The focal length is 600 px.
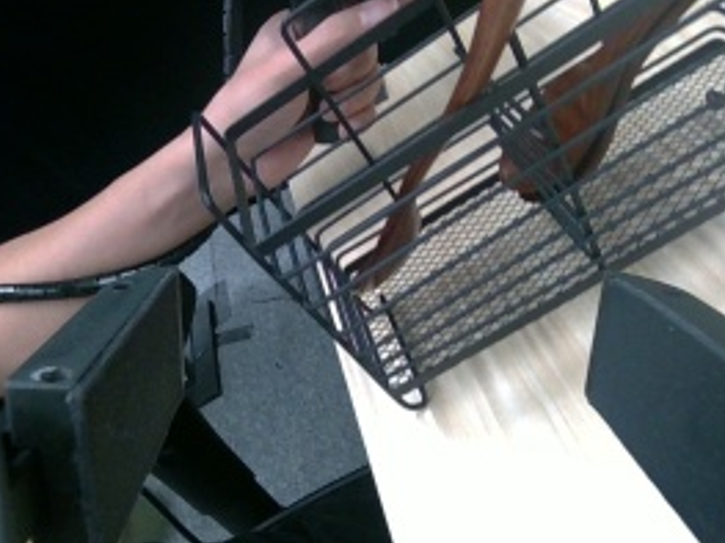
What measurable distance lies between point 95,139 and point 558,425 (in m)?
1.104

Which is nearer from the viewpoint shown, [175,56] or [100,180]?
[175,56]

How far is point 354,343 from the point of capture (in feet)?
0.801

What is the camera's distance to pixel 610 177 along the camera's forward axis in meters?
0.296

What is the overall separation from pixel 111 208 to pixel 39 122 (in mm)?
885

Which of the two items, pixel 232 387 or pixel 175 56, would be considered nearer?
pixel 175 56

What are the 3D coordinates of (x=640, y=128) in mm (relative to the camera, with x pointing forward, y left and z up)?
(304, -138, 71)

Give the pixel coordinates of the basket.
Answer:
[599,188]

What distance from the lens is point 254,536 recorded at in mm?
393

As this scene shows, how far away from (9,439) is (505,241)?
0.878 ft

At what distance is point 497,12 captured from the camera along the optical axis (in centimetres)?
14.2

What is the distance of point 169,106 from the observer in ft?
3.724

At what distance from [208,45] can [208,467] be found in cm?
84.4

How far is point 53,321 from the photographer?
13.52 inches

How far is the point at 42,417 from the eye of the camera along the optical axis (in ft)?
0.208

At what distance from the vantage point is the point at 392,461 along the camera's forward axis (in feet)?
0.876

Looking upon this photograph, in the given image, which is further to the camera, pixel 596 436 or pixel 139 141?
pixel 139 141

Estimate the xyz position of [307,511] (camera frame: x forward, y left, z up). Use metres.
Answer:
(0.416, 0.039, -0.166)

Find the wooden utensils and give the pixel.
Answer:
(481, 53)
